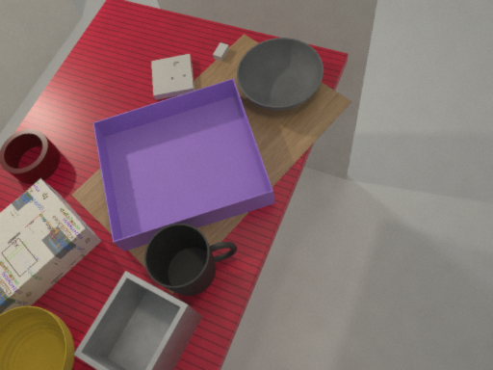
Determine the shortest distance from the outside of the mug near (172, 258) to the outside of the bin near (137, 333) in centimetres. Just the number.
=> 0.6
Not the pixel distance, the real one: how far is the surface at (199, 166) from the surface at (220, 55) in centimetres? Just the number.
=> 25.0
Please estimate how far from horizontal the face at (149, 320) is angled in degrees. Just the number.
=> 0
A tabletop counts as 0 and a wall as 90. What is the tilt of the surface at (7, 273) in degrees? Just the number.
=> 0
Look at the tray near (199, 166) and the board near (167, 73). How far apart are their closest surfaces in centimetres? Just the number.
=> 3.7
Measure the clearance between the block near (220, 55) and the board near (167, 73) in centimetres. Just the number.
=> 4.7
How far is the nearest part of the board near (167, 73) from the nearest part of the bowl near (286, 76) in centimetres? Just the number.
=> 9.6
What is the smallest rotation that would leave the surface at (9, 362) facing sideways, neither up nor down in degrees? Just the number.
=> 47
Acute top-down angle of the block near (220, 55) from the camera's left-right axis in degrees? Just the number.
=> 64
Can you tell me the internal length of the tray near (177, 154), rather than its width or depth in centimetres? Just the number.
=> 27.3
